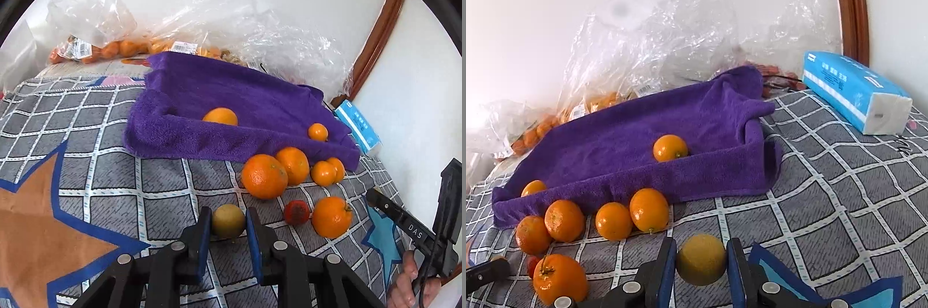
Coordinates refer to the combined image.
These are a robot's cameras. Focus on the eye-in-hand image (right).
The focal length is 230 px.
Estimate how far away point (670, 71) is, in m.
0.346
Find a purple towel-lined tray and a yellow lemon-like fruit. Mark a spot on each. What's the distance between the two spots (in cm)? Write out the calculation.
Purple towel-lined tray: at (727, 171), depth ~ 17.7 cm
Yellow lemon-like fruit: at (702, 259), depth ~ 10.1 cm
Gap across the image ~ 4.9 cm
Depth gap = 17.7 - 10.1 = 7.6 cm
Total distance = sqrt(gap across the image**2 + depth gap**2) = sqrt(4.9**2 + 7.6**2) = 9.0 cm
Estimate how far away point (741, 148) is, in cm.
17.5
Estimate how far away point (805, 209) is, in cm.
15.4
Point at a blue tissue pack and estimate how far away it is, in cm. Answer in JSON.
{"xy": [857, 97], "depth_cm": 19.5}
